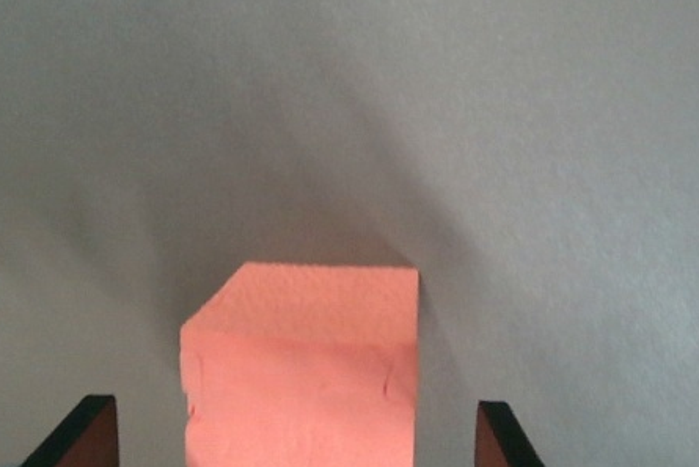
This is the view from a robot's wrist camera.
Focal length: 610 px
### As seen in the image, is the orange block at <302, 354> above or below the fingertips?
above

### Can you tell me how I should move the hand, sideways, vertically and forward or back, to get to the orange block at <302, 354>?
right 0.2 centimeters / up 2.8 centimeters / back 1.6 centimeters

